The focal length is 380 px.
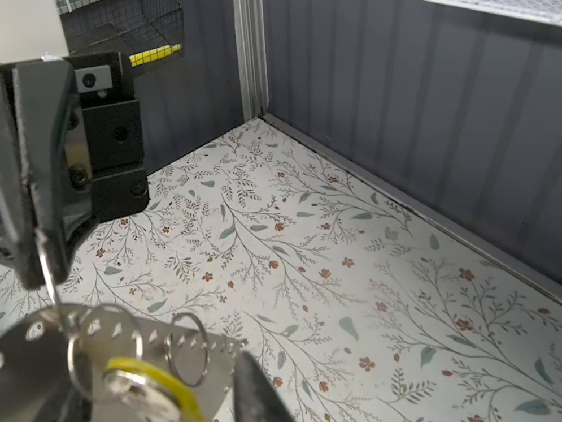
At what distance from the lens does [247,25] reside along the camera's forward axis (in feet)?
2.616

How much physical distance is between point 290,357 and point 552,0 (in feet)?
1.407

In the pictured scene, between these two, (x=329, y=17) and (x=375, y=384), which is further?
(x=329, y=17)

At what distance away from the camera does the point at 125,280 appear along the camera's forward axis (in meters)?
0.611

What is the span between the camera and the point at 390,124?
71.4 centimetres

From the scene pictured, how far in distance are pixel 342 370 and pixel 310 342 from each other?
45 mm

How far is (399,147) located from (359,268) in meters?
0.221

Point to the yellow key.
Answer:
(158, 397)

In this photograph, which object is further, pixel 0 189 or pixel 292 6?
pixel 292 6

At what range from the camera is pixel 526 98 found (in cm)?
54.8

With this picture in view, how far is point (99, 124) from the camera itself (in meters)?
0.145

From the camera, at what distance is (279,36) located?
0.800 meters

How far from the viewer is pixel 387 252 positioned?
654mm

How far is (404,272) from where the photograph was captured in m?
0.630

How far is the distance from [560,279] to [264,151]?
1.540 ft

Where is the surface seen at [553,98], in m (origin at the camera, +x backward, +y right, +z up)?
(-0.529, 0.293, 0.125)

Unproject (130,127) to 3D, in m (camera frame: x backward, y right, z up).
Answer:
(-0.152, -0.065, 0.033)

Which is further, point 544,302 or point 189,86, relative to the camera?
point 189,86
